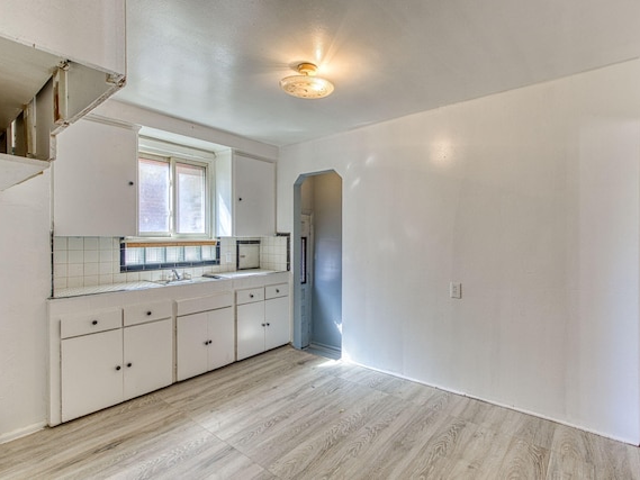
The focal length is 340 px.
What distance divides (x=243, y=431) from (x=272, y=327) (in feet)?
5.42

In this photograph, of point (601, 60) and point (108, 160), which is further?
point (108, 160)

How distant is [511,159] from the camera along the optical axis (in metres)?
2.54

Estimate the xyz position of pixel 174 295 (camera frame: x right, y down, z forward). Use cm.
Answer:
(-132, 50, 306)

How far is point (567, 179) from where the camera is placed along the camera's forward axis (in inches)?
91.0

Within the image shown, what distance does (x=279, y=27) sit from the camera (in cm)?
176

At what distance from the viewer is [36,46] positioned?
2.28ft

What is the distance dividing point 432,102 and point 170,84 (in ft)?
6.74

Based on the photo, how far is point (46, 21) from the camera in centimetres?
70

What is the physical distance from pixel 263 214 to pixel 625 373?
11.4ft

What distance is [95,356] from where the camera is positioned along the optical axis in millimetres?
2517

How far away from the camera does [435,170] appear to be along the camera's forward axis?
115 inches

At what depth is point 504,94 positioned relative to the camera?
2560 millimetres

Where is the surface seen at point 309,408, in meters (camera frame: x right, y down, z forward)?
(-0.08, 1.31, 2.61)

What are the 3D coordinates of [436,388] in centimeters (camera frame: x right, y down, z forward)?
(102, 129, 291)

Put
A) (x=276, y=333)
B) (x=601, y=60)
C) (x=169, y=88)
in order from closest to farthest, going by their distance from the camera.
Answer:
(x=601, y=60) < (x=169, y=88) < (x=276, y=333)

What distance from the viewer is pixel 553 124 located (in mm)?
2364

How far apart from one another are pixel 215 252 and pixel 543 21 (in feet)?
11.5

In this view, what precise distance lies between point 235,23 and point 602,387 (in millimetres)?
3134

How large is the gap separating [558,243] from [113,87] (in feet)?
8.81

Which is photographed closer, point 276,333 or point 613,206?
point 613,206

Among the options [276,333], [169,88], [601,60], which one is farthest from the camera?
[276,333]

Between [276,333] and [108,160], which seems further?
[276,333]
